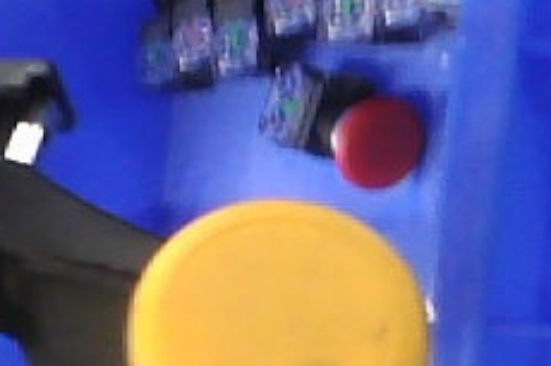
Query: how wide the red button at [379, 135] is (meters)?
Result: Approx. 0.036 meters.
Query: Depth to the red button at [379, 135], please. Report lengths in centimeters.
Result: Approx. 46.5 centimeters.
